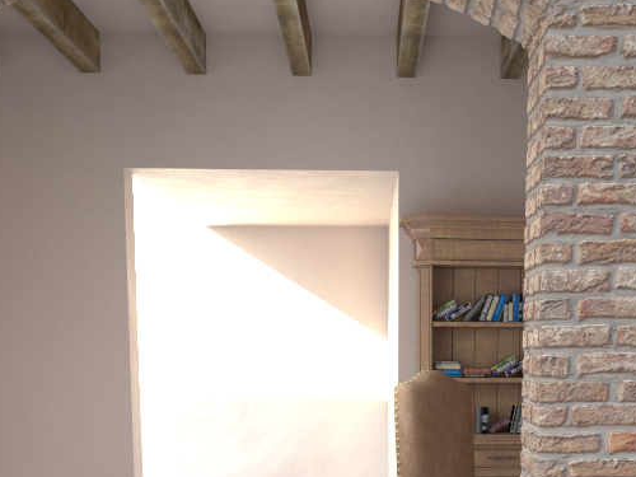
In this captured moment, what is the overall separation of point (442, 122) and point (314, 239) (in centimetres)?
305

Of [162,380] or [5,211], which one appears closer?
[5,211]

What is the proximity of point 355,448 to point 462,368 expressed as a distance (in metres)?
3.19

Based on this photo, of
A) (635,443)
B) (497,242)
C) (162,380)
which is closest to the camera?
(635,443)

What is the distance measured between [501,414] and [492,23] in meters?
2.85

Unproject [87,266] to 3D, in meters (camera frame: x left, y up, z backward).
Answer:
(1.20, -0.16, -6.29)

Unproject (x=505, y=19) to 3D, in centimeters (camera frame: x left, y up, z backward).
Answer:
(-56, 62, -360)

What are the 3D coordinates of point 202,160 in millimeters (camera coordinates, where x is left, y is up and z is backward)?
(586, 375, -6314)

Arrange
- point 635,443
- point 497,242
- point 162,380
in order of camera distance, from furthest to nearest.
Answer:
point 162,380
point 497,242
point 635,443

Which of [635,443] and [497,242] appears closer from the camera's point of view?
[635,443]

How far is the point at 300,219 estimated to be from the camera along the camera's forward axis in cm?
869

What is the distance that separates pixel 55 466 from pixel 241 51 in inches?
93.0

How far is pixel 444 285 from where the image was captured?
20.2 feet

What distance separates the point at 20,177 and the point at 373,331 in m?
3.53

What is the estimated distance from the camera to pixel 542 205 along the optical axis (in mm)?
3334

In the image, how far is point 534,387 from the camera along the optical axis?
3.35 m

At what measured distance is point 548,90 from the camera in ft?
11.0

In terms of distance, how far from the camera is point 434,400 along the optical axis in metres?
4.98

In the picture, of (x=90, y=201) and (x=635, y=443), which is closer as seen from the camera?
(x=635, y=443)

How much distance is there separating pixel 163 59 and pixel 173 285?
123 inches

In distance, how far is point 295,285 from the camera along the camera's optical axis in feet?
30.1

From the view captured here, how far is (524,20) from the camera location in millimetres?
3514

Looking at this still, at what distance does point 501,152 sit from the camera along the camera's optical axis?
626 centimetres
